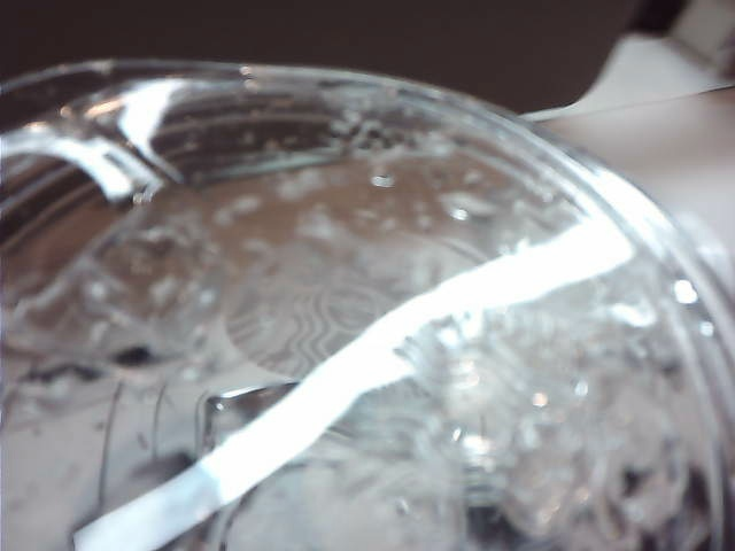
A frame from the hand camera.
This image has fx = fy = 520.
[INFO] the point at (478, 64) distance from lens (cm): 41.7
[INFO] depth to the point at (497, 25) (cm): 39.4
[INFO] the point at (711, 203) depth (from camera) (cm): 49.2
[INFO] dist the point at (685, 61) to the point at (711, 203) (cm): 32.0
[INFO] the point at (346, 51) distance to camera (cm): 35.4
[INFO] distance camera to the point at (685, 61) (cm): 70.1
